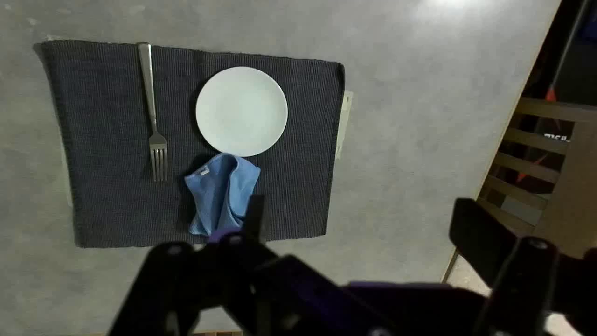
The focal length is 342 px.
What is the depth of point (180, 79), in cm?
49.6
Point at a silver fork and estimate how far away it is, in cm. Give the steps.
Position in the image: (148, 86)
Edge pixels: (146, 43), (162, 181)
Span in pixels = √((162 − 146)² + (181 − 43)²) = 139 px
True span ≈ 20.9 cm
Distance from the camera = focal length × true span / span in pixels = 342 × 20.9 / 139 = 51.4 cm
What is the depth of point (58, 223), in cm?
54.9
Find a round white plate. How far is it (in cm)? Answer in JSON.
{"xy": [241, 111], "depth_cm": 53.0}
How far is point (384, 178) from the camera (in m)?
0.649
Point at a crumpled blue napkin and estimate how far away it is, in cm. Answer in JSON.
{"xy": [221, 191], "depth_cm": 55.9}
